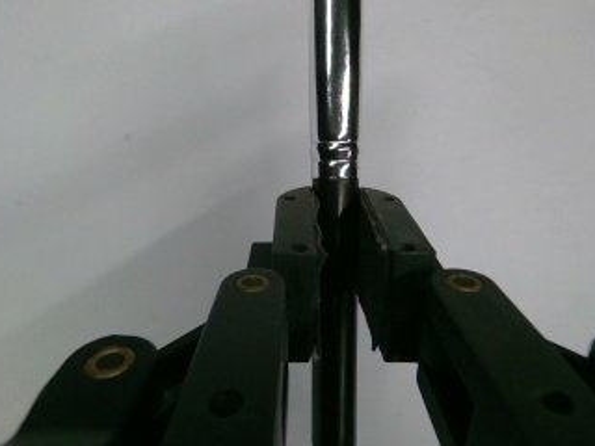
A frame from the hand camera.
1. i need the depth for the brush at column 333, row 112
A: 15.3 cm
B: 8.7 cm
B: 8.7 cm
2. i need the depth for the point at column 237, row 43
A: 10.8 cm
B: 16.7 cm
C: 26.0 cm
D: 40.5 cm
B: 16.7 cm
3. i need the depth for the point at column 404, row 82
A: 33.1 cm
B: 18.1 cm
B: 18.1 cm
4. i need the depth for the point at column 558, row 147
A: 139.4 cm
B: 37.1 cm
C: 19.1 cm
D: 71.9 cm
C: 19.1 cm
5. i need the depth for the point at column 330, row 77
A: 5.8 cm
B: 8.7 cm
B: 8.7 cm
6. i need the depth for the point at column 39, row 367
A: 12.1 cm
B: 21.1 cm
A: 12.1 cm
